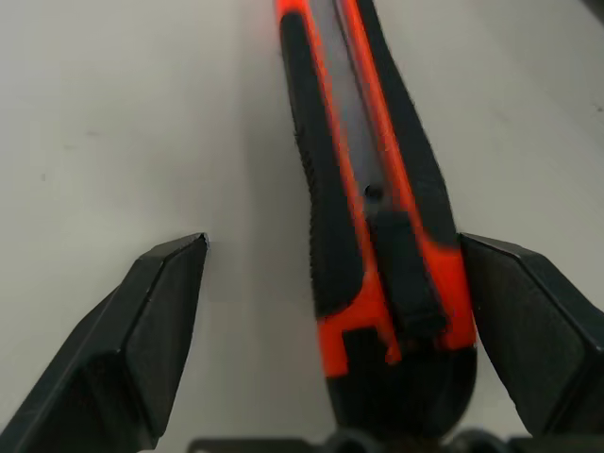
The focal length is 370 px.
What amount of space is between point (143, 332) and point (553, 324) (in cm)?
7.0

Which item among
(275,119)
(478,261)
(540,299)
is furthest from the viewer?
(275,119)

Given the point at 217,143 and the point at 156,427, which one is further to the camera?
the point at 217,143

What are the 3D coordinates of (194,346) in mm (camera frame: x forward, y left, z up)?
(91, 27, -29)

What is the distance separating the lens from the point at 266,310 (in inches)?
3.73

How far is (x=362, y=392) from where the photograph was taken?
0.248 feet

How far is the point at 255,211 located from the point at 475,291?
59 mm

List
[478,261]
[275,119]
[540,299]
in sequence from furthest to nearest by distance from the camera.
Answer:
1. [275,119]
2. [478,261]
3. [540,299]

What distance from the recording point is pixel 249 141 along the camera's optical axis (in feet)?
0.354

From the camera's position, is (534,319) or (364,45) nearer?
(534,319)

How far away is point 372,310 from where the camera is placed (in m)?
0.077

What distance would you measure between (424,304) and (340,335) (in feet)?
0.060

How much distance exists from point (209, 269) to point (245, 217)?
1.7 centimetres

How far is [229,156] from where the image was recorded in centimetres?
10.7

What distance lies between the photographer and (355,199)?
3.42 inches

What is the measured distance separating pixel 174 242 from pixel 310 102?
0.165 feet

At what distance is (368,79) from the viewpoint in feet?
0.314

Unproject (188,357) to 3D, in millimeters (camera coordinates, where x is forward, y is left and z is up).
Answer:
(90, 28, -31)

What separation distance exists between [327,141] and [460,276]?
0.147 feet

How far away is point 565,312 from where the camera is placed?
61 millimetres

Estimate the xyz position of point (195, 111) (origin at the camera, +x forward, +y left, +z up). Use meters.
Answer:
(0.110, 0.032, 0.034)

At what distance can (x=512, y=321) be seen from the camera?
0.075m
